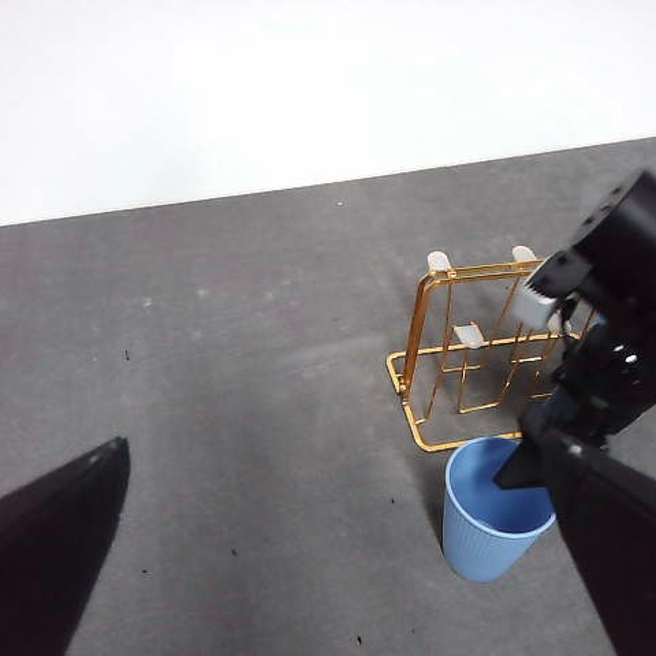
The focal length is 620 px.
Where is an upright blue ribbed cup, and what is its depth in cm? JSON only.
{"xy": [495, 513], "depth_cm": 52.7}
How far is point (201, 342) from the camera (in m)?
0.691
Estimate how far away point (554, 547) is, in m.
0.538
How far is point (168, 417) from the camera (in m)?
0.619
